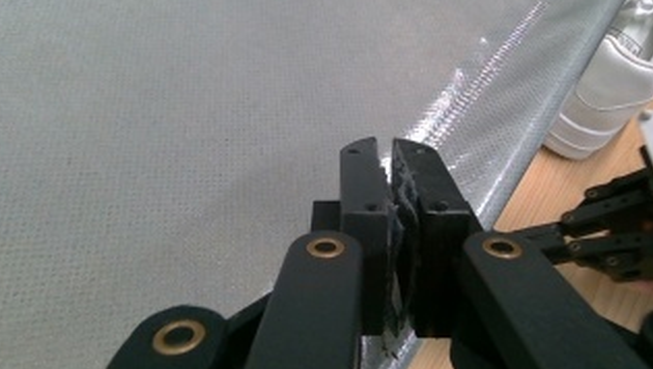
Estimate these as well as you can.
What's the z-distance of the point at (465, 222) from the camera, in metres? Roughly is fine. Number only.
0.08
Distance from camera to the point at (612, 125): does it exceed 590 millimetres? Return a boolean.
false
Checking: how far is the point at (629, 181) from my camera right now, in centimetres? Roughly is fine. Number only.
27
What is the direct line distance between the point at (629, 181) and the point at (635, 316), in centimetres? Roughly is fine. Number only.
12
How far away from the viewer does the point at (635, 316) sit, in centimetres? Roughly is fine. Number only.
33
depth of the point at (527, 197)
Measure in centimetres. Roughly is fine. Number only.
36
